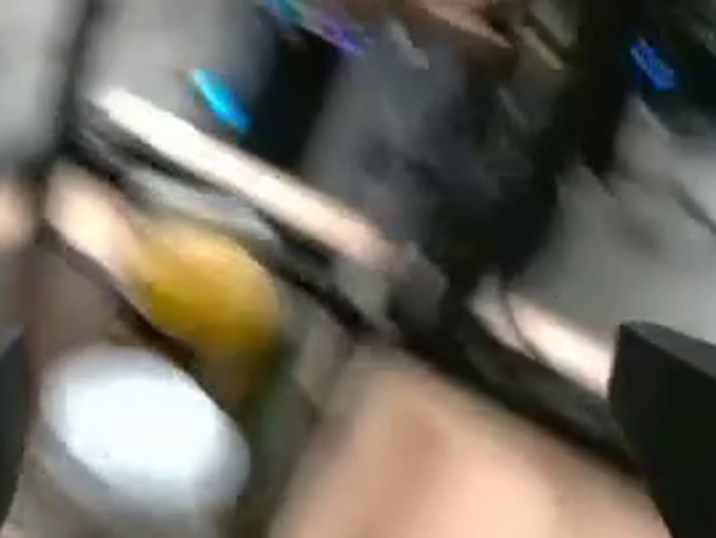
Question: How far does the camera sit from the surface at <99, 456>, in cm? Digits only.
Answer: 19.9

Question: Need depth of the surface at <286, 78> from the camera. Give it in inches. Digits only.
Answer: 91.6

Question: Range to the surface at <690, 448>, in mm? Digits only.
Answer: 98

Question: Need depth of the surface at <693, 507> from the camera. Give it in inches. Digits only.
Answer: 3.9

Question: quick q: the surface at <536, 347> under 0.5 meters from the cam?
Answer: no

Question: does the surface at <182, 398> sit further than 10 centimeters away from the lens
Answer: yes

